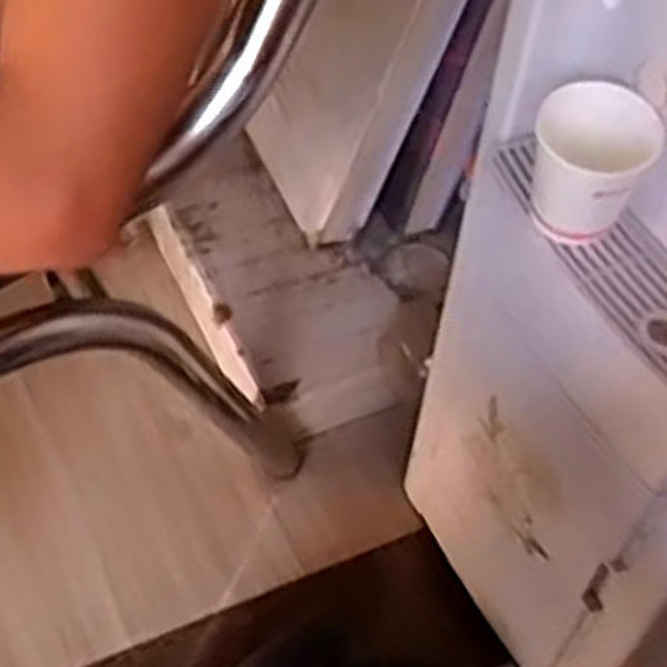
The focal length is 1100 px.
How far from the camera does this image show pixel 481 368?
824 millimetres

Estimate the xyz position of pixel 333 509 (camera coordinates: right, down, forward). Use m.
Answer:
(0.000, 0.178, 1.107)

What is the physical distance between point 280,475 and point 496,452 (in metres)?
0.31

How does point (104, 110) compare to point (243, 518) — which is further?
point (243, 518)

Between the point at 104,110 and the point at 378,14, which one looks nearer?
the point at 104,110

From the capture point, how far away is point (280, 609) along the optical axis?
975 mm

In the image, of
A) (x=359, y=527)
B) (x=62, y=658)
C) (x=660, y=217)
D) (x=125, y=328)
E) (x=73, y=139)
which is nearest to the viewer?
(x=73, y=139)

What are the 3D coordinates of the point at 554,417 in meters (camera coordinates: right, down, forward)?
(0.151, 0.058, 0.751)

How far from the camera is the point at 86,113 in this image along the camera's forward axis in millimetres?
512

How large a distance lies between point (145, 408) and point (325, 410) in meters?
0.19

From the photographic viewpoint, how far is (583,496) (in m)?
0.76

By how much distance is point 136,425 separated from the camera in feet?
3.75

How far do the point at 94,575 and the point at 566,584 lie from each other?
45.7 centimetres

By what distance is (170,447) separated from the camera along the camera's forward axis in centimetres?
113.2

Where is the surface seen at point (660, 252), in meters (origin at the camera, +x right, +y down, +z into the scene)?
(0.196, -0.049, 0.670)

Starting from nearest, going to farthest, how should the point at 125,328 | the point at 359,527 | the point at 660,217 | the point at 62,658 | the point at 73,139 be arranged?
the point at 73,139 → the point at 660,217 → the point at 125,328 → the point at 62,658 → the point at 359,527

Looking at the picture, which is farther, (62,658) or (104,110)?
(62,658)

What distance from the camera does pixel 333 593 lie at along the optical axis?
0.99m

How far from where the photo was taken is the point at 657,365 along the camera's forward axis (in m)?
0.61

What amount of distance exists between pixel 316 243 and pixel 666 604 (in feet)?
1.83

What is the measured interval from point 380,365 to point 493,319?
1.066 ft

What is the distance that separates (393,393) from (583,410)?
39.8 cm

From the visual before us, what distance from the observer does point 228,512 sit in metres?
1.12
